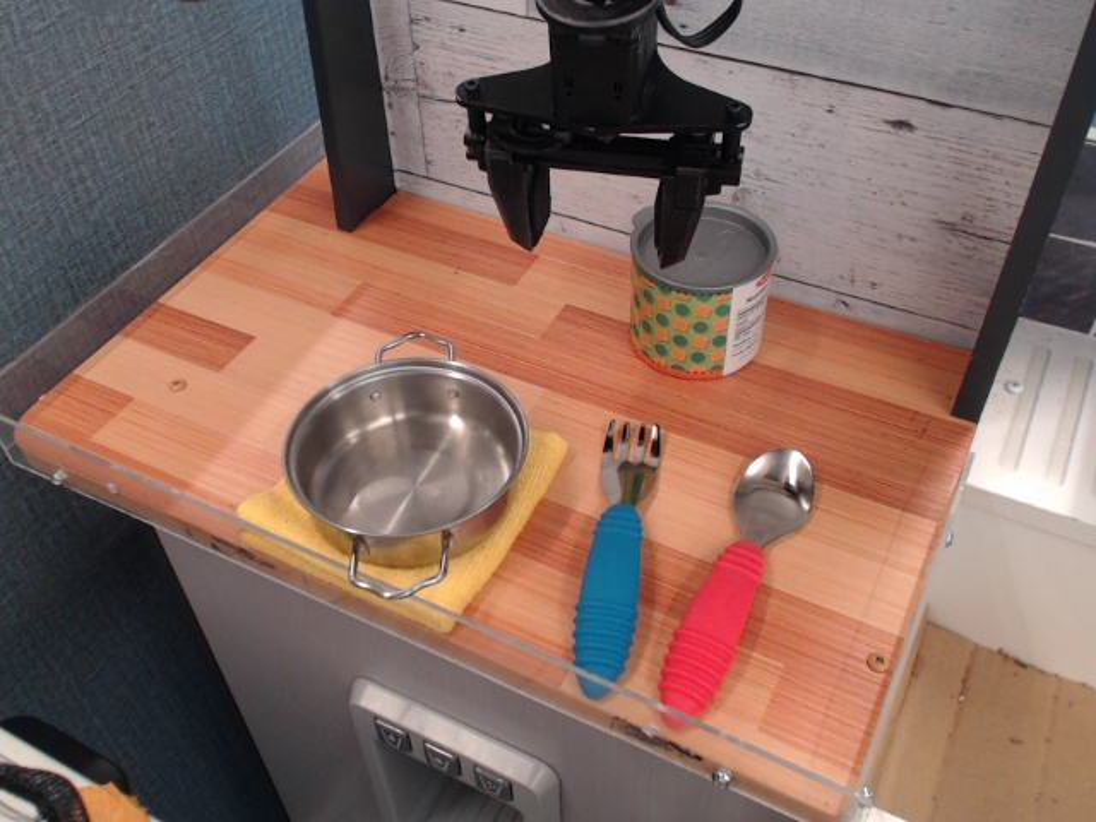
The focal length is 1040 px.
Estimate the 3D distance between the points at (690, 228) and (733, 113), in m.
0.045
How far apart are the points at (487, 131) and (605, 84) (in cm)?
5.8
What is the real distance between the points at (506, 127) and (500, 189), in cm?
2.3
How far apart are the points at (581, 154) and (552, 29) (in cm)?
5.6
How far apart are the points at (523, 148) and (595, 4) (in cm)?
7.1
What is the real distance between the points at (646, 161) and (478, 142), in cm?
6.2
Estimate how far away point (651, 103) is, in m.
0.359
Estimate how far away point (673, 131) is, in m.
0.353
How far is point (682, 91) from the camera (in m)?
0.362
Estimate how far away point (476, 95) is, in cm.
36.7
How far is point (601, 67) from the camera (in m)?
0.335
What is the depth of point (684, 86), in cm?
36.4
